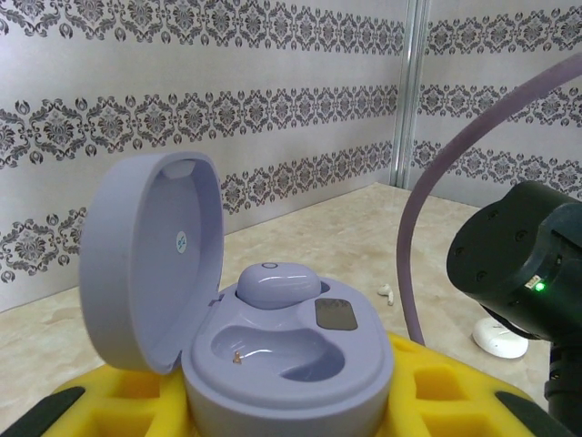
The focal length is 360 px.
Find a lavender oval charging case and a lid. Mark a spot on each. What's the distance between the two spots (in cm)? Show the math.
Lavender oval charging case: at (302, 369), depth ~ 7.0 cm
Lid: at (152, 240), depth ~ 7.4 cm
Gap across the image ~ 4.0 cm
Depth gap = 7.4 - 7.0 = 0.4 cm
Distance = sqrt(gap across the image**2 + depth gap**2) = sqrt(4.0**2 + 0.4**2) = 4.0 cm
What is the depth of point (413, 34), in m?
0.833
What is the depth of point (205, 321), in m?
0.079
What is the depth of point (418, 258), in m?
0.551
